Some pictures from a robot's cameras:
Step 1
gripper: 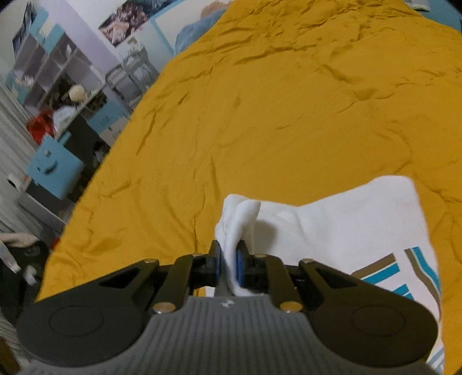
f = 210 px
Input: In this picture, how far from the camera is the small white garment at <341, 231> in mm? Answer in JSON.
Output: {"answer_mm": 210}
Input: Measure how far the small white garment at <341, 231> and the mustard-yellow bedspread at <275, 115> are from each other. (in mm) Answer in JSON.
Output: {"answer_mm": 281}
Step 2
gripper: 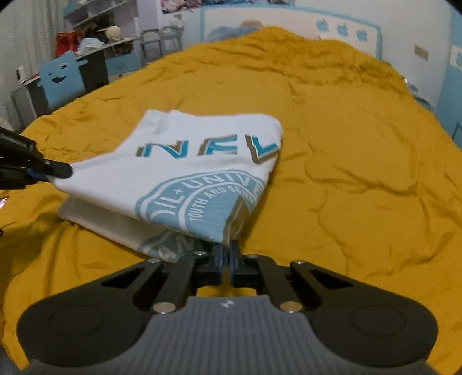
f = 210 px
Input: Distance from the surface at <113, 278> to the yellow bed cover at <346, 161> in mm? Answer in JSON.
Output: {"answer_mm": 357}
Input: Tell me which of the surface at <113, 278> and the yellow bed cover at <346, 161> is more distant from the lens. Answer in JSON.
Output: {"answer": "yellow bed cover at <346, 161>"}
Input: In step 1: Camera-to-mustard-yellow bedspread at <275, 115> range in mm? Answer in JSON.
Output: {"answer_mm": 407}
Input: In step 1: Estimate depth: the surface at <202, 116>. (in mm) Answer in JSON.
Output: {"answer_mm": 545}
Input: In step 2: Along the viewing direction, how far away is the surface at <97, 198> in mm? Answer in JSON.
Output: {"answer_mm": 164}
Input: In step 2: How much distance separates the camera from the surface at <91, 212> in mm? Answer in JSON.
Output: {"answer_mm": 201}
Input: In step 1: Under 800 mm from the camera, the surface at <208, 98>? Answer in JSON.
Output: {"answer": true}
